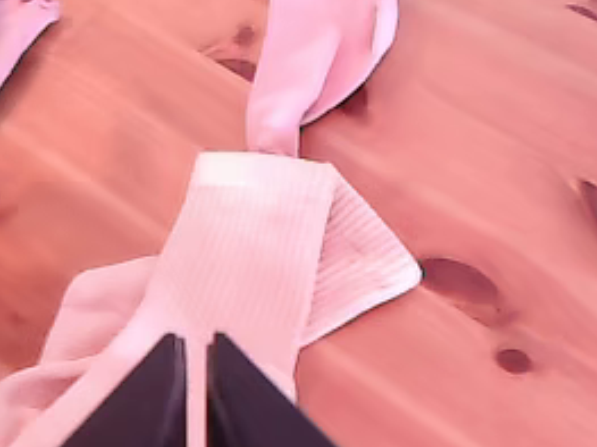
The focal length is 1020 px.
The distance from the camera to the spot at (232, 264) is forty-four centimetres.
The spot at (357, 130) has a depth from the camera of fifty centimetres.
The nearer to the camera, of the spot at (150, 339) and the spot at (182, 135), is the spot at (150, 339).
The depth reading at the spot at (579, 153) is fifty centimetres.
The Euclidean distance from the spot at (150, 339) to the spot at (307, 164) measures ten centimetres.
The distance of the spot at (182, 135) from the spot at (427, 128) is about twelve centimetres.
